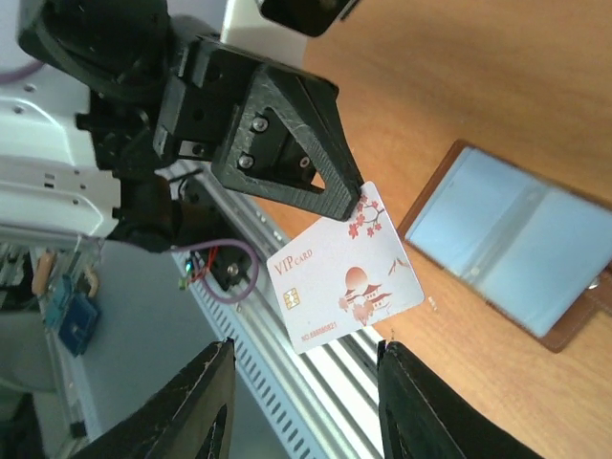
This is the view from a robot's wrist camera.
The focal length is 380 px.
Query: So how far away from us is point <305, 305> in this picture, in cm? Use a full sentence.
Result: Relative to the camera, point <305, 305> sits at a depth of 18.5 centimetres.
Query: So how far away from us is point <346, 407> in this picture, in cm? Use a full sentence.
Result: Relative to the camera, point <346, 407> sits at a depth of 36.1 centimetres.
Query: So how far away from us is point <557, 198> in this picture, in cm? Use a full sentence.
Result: Relative to the camera, point <557, 198> sits at a depth of 26.9 centimetres.
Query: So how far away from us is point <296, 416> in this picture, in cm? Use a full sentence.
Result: Relative to the camera, point <296, 416> sits at a depth of 39.4 centimetres.
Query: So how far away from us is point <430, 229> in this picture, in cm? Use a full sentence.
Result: Relative to the camera, point <430, 229> sits at a depth of 32.8 centimetres.
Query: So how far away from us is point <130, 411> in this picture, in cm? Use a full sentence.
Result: Relative to the camera, point <130, 411> sits at a depth of 59.7 centimetres.
